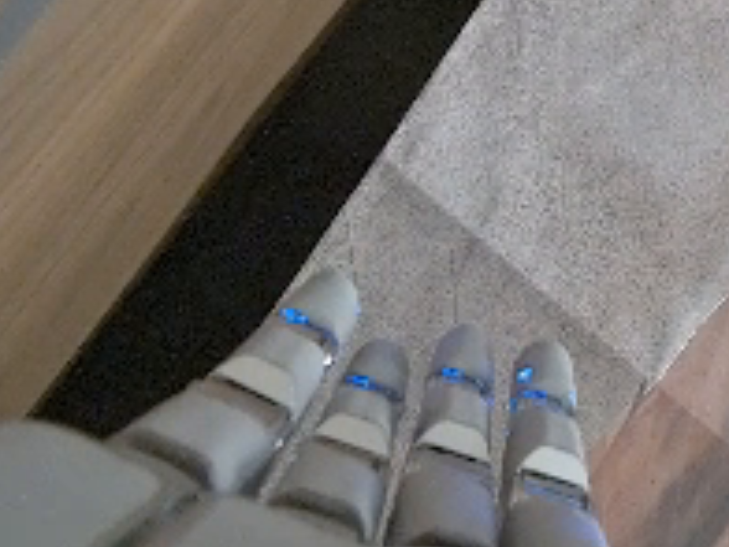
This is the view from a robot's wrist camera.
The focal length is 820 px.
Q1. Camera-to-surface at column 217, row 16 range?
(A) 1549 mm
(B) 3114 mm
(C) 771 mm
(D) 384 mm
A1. (D) 384 mm

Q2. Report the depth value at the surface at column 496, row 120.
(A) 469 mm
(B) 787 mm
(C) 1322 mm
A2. (A) 469 mm

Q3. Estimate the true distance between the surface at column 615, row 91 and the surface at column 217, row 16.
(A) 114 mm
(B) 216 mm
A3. (B) 216 mm

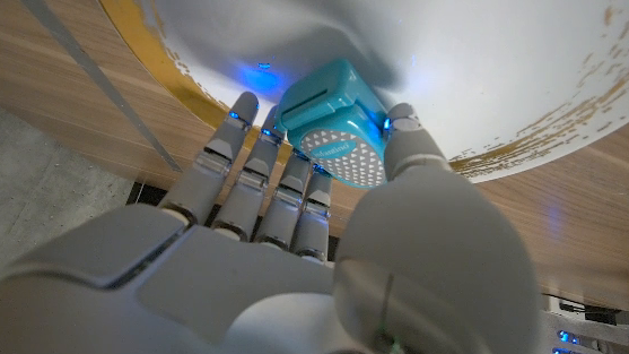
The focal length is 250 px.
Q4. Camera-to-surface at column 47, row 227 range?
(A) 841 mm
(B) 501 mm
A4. (B) 501 mm

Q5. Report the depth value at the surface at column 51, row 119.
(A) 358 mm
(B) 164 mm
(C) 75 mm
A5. (A) 358 mm

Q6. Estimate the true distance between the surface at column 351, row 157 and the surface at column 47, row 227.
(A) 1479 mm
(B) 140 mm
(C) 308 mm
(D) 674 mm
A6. (D) 674 mm

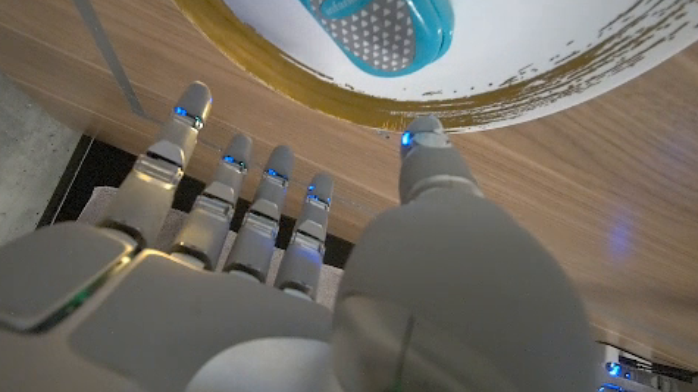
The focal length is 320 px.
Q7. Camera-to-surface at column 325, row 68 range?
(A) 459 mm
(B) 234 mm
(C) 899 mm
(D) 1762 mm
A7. (B) 234 mm

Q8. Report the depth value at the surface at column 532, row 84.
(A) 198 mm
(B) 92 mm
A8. (A) 198 mm

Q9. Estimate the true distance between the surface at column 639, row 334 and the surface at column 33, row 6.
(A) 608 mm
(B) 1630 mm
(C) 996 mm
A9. (C) 996 mm

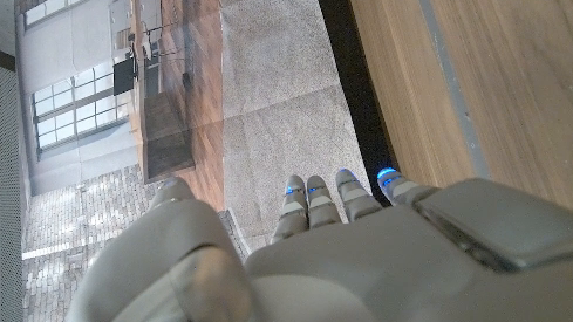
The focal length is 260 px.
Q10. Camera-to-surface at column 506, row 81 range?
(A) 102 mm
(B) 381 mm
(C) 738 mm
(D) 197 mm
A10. (D) 197 mm

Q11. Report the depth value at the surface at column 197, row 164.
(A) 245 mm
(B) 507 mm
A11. (B) 507 mm

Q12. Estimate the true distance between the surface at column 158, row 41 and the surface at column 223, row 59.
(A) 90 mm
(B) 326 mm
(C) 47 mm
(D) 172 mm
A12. (D) 172 mm

